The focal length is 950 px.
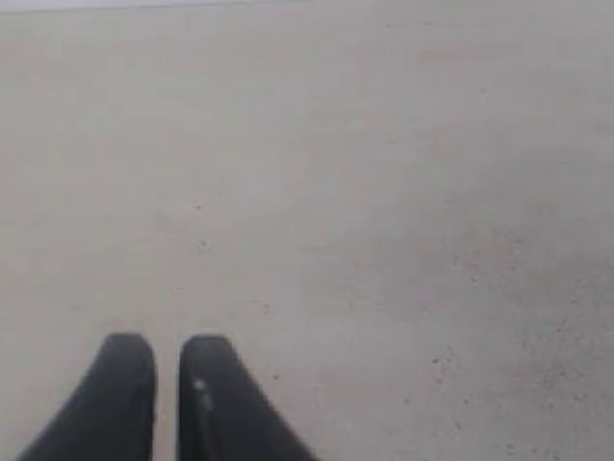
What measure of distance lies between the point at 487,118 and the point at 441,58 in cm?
7.6

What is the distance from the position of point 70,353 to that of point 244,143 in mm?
179

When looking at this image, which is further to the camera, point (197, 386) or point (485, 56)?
point (485, 56)

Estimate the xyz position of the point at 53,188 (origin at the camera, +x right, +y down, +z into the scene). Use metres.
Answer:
(-0.130, -0.022, 0.476)

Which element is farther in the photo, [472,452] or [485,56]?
[485,56]

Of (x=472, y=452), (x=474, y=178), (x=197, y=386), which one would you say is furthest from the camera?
(x=474, y=178)

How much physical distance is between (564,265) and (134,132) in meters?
0.235

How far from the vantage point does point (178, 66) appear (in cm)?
59.2

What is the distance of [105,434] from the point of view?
0.283ft

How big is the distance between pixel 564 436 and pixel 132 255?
0.642 feet

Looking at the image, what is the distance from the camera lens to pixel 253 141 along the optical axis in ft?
1.707

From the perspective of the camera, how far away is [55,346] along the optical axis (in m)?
0.385

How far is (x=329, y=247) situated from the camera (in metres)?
0.448

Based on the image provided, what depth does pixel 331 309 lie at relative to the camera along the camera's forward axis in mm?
413

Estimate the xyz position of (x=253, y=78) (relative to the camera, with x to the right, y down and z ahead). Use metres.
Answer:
(-0.032, -0.094, 0.581)

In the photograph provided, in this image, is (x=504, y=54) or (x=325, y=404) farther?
(x=504, y=54)

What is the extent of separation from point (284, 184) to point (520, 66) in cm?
19.7

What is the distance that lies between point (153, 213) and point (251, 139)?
0.085m

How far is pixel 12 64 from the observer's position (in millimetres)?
586

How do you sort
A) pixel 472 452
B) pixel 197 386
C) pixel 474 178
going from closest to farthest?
1. pixel 197 386
2. pixel 472 452
3. pixel 474 178

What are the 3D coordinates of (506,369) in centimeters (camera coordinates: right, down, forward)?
(7.7, 5.4, 39.1)

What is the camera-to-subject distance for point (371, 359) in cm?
39.0

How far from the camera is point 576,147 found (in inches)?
20.72
